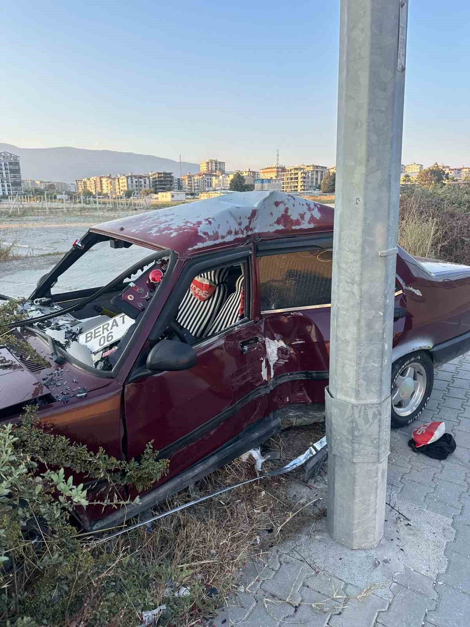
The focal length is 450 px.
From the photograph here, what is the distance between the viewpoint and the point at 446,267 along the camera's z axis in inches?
175

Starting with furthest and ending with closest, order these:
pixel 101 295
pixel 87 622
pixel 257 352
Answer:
1. pixel 101 295
2. pixel 257 352
3. pixel 87 622

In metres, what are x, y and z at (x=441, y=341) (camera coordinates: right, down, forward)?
(1.87, 0.25, 4.04)

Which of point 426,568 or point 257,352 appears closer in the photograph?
point 426,568

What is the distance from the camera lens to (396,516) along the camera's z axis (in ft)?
9.56

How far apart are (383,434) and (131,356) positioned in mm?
1434

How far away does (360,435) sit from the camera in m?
2.37

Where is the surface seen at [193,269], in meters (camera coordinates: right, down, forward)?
(-0.25, -0.27, 2.70)

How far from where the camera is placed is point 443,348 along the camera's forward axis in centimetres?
404

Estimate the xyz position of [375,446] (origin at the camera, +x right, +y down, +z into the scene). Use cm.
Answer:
(75, 72, 240)

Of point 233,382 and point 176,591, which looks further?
point 233,382

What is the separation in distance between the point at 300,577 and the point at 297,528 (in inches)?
14.0

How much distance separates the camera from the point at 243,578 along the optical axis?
2.47 metres

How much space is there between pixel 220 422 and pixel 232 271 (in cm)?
114

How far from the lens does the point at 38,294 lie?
376cm

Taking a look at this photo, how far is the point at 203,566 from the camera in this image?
248 centimetres

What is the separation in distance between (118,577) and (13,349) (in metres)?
1.57

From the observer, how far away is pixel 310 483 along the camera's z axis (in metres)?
3.23

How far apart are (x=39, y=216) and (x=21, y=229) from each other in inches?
552

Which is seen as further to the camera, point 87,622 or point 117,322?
point 117,322

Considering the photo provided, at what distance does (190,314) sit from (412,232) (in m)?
7.38

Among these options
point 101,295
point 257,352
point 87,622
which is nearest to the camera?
point 87,622

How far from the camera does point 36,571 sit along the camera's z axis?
1.93 metres
